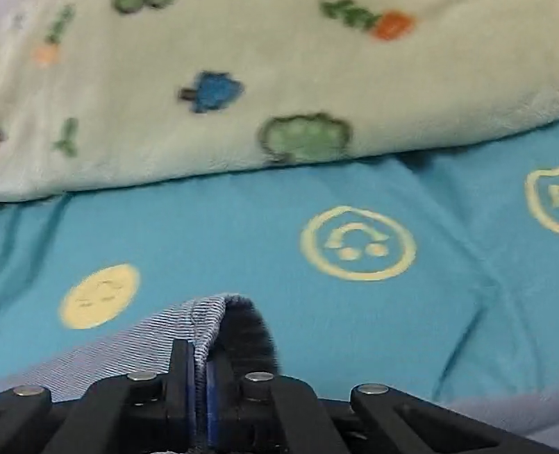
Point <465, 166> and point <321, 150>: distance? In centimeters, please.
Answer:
10.9 cm
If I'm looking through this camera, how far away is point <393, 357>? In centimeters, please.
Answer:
25.4 cm
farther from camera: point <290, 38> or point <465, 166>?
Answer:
point <290, 38>
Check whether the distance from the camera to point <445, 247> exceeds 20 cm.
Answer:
yes
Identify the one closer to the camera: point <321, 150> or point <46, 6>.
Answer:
point <321, 150>
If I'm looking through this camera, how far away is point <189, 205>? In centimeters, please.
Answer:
41.3 cm
